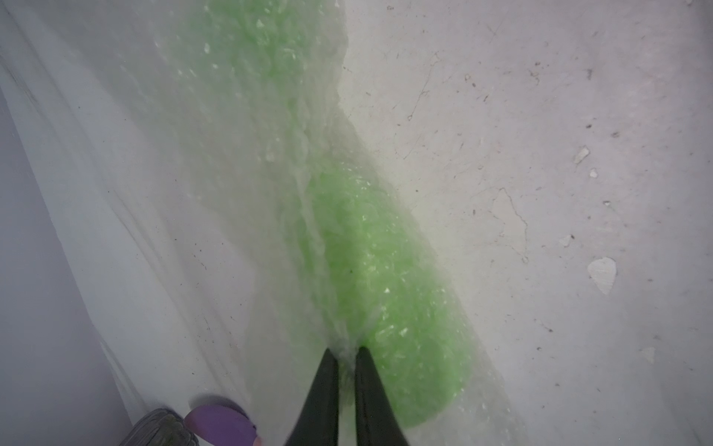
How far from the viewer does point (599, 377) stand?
137 mm

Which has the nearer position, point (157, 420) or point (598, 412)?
point (598, 412)

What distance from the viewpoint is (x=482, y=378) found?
0.162 metres

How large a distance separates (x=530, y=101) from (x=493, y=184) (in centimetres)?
3.8

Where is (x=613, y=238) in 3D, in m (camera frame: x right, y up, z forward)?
(0.124, -0.008, 0.119)

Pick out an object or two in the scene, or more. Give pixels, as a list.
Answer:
- lime-green goblet (378, 270)
- bubble wrap (232, 146)

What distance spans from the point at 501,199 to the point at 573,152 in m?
0.034

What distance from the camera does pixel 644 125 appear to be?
0.105 metres

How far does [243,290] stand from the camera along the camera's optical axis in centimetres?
24.2

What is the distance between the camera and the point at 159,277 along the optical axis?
0.287 metres

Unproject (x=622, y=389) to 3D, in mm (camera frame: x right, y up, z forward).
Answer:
(145, -85, 134)

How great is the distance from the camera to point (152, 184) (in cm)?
25.4

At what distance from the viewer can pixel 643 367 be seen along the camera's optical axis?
127 mm

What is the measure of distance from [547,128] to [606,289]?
81mm

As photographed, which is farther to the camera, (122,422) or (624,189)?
(122,422)

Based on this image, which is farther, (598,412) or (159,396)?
(159,396)

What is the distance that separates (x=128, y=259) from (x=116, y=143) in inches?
5.17

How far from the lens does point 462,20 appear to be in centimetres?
11.9
